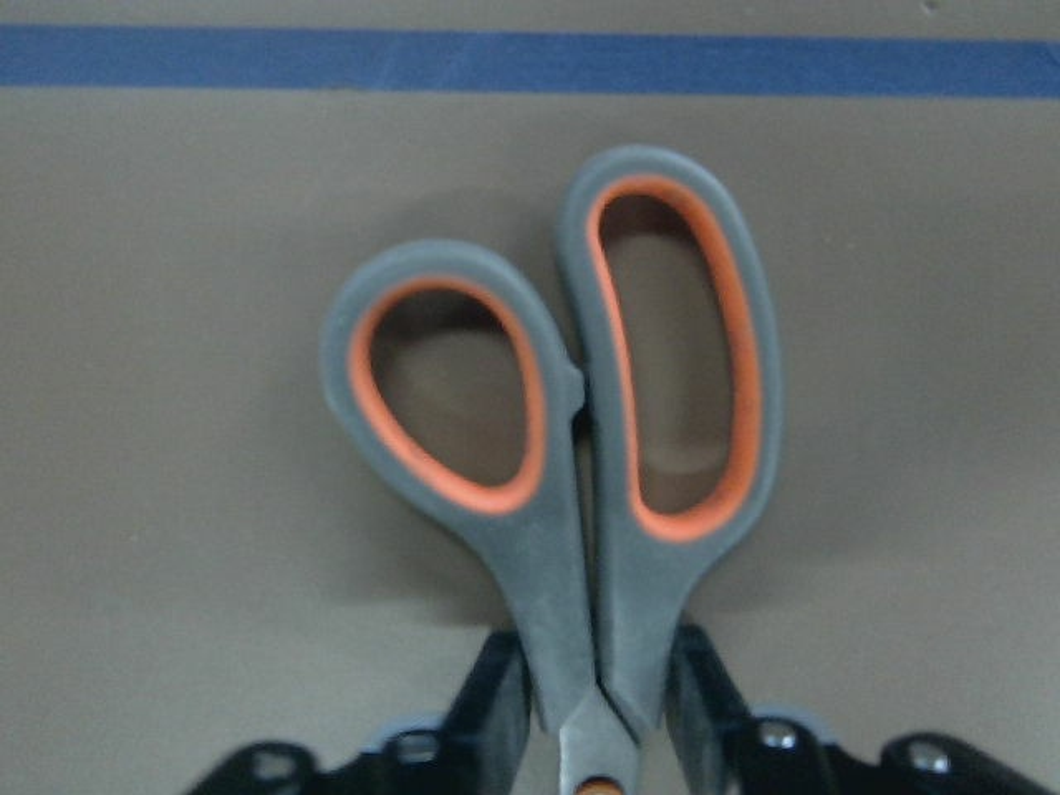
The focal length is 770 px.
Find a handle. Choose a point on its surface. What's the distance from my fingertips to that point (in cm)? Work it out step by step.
Where the fingertips would meet: at (590, 677), depth ≈ 16.0 cm
Handle: at (656, 554), depth ≈ 13.9 cm
Ahead = object depth − fingertip depth = 13.9 − 16.0 = -2.1 cm
Right of the fingertips ≈ 1.0 cm
Down from the fingertips ≈ -3.0 cm
Straight-line distance = √(ahead² + right² + down²) = √((-2.1)² + 1.0² + (-3.0)²) = 3.8 cm
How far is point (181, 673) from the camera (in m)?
0.15
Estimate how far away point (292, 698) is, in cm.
15.1
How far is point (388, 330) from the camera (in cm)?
14.0
